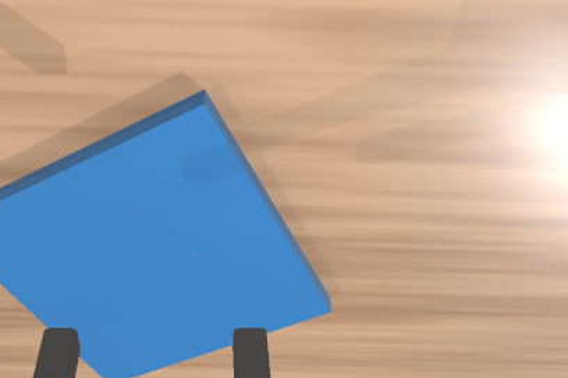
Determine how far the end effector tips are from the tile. Looks like 4.9 cm.
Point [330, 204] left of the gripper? no
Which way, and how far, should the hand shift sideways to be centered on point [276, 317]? For point [276, 317]: 3.2 cm right.
